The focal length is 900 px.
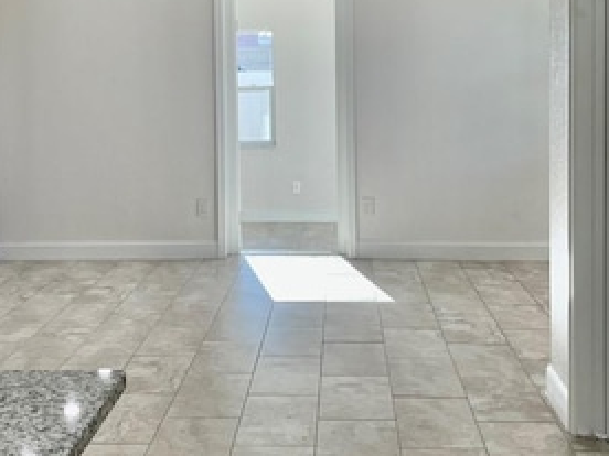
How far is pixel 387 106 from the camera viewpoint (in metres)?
6.35

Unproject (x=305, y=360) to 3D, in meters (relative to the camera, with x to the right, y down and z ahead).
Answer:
(0.00, 0.61, 4.36)

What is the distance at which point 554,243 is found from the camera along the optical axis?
12.1ft

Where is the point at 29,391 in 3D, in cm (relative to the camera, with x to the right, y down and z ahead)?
(-43, 25, 142)

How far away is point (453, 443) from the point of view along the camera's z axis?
3.43m

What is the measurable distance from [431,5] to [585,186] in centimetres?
326

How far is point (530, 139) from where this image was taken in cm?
638

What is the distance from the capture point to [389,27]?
6257 mm

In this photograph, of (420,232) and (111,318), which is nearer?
(111,318)

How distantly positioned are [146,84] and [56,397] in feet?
17.0

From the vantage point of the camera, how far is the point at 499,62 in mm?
6272

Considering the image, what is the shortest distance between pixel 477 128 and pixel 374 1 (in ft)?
3.78

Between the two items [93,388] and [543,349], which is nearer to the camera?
[93,388]

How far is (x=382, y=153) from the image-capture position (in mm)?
6421

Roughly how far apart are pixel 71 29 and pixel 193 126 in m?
1.13

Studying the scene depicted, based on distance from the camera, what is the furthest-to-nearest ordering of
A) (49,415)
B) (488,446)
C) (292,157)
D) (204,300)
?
(292,157), (204,300), (488,446), (49,415)

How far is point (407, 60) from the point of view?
6.29 meters

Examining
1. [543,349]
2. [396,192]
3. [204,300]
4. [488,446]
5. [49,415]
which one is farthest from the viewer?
[396,192]

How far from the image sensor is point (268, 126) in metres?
8.12

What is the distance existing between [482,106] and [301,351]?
2659mm

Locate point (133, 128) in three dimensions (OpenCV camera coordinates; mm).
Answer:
(-1242, -722, 6429)

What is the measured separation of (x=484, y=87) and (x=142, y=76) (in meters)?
2.42

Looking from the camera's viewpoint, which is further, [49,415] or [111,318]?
[111,318]
